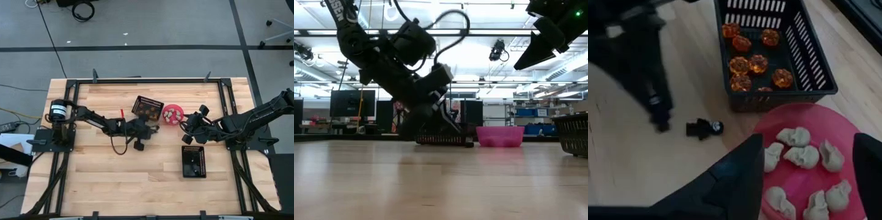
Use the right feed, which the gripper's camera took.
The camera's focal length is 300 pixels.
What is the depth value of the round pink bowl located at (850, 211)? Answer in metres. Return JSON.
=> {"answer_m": 0.251}
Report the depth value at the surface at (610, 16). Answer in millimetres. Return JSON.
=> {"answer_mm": 233}
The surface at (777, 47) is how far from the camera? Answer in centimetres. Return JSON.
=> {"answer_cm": 37.7}
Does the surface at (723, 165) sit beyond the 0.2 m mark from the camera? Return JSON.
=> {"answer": false}
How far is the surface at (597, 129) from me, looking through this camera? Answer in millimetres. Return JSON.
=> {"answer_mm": 283}
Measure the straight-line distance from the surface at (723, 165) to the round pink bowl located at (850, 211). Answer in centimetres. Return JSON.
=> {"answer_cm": 21.5}
